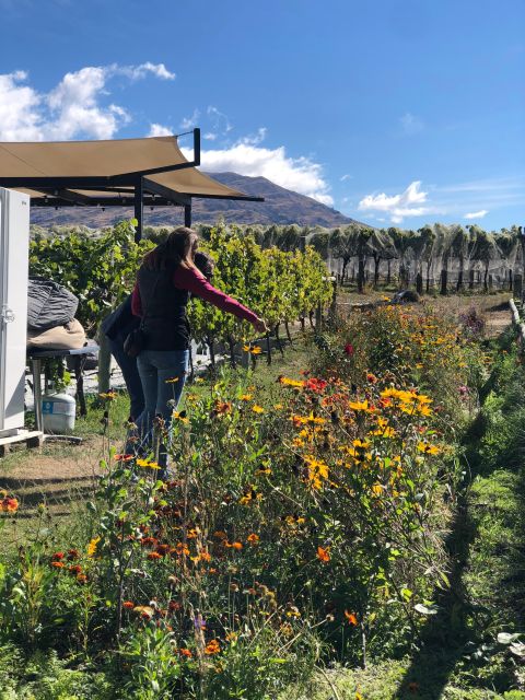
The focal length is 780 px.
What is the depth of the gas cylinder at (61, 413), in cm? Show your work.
Endpoints: (59, 392), (59, 434)
Physical span ≈ 32.9 cm
Apparent span = 434 − 392 = 42 px
Depth = focal length × physical span / apparent span = 780 × 32.9 / 42 = 611.0 cm
